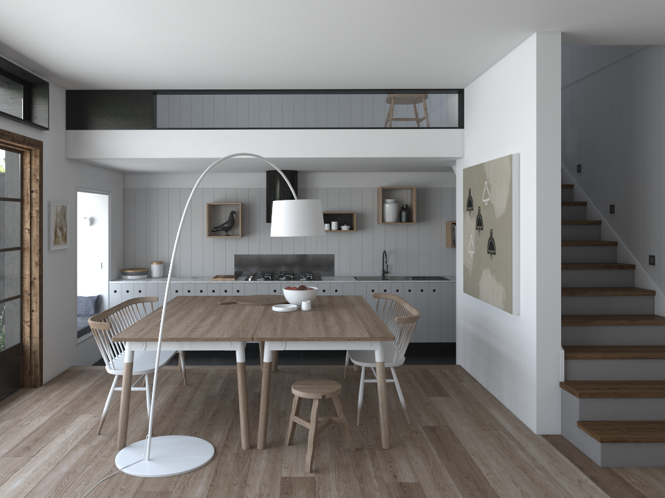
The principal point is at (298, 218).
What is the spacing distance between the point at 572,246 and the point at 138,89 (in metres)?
4.43

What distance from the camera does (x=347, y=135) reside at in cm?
582

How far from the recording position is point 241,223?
7540mm

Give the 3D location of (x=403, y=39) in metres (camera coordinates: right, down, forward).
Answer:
(0.76, -1.31, 4.21)

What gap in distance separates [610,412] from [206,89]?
445cm

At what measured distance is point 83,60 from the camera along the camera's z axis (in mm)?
4746

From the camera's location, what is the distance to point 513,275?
4354 mm

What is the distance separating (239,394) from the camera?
383 cm

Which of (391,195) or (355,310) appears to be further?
(391,195)

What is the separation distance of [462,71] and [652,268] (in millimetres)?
2283

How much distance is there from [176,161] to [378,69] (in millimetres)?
2394

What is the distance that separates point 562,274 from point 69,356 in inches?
189

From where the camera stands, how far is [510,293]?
14.4ft

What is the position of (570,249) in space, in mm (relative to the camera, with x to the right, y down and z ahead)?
(2444, 280, 5172)

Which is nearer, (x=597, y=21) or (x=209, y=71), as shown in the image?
(x=597, y=21)

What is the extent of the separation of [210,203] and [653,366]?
513 cm

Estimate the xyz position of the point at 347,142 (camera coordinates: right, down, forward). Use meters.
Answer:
(0.48, -0.76, 5.82)

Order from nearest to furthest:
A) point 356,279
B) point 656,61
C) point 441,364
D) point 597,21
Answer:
point 597,21, point 656,61, point 441,364, point 356,279

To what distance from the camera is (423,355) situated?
6955 millimetres

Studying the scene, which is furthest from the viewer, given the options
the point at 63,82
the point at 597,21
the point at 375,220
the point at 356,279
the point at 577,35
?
the point at 375,220

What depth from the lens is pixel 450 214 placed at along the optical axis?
7717 millimetres

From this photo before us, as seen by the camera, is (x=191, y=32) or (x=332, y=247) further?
(x=332, y=247)

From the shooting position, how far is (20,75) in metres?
4.95
